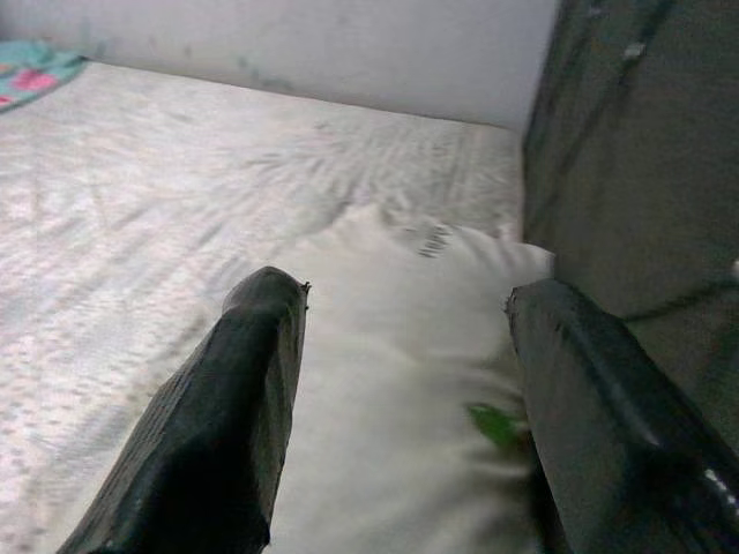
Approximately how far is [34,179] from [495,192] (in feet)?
2.845

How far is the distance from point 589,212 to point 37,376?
0.599 m

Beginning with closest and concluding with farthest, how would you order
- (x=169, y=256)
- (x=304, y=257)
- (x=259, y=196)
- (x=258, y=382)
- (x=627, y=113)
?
(x=258, y=382) < (x=627, y=113) < (x=304, y=257) < (x=169, y=256) < (x=259, y=196)

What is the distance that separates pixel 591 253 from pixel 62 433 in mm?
528

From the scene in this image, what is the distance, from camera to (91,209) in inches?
31.57

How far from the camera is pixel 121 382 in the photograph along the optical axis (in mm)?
529

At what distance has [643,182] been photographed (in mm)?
306

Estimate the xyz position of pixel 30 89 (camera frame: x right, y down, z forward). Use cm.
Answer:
(-87.4, -46.8, 122.2)

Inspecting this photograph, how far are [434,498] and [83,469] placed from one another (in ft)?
1.169

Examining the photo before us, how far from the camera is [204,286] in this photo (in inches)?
26.25

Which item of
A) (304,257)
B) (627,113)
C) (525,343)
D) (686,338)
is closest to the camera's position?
(525,343)

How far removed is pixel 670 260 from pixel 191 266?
0.619m

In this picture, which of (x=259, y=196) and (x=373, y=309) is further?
(x=259, y=196)

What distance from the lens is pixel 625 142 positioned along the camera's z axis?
364 mm

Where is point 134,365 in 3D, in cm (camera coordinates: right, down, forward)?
(-27.4, 10.9, 54.9)

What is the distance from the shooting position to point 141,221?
2.570 ft

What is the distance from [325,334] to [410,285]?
0.352 feet

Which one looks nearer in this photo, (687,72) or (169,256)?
(687,72)

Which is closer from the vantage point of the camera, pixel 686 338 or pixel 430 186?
pixel 686 338

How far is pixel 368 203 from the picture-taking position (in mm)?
881

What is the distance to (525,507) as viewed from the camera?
12.61 inches

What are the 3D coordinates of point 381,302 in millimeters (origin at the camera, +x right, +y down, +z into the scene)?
(10, 28, 423)

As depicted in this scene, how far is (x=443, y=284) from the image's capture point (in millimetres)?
462
